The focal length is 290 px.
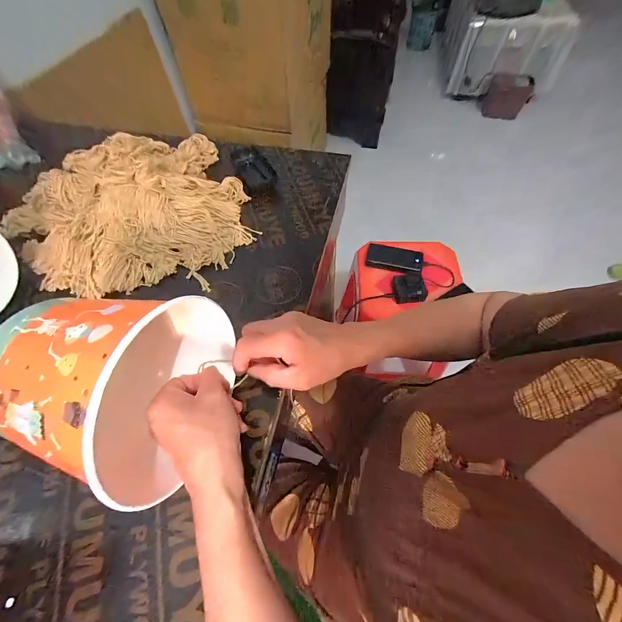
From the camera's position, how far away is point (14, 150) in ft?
1.694

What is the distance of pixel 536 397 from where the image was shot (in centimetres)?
20.6

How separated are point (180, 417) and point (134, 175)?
0.384m

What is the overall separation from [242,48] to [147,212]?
0.784 m

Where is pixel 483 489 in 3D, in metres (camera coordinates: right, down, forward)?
(0.112, 0.116, 0.189)

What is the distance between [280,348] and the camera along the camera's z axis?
27.3 centimetres

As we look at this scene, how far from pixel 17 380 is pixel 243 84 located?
1174 millimetres

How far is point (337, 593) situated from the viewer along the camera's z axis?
0.411 meters

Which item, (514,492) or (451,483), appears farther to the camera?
(451,483)

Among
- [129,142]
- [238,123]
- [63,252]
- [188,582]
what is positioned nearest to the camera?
[188,582]

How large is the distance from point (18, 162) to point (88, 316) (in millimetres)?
557

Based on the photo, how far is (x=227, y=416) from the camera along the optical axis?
24.9 cm

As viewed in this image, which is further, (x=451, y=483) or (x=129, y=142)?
(x=129, y=142)

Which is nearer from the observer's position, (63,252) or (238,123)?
(63,252)

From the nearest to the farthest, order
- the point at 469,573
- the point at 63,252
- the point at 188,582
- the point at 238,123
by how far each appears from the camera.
the point at 469,573
the point at 188,582
the point at 63,252
the point at 238,123

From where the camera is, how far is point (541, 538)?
14.8cm

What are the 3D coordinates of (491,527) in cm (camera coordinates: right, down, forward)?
(10.5, 12.6, 17.0)

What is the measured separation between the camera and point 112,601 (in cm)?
24.1

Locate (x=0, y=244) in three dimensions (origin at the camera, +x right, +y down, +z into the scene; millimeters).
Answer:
(-380, -81, 357)

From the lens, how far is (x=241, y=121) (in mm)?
1200

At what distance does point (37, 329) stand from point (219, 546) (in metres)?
0.204

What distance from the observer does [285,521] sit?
475 mm

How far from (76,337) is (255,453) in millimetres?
190
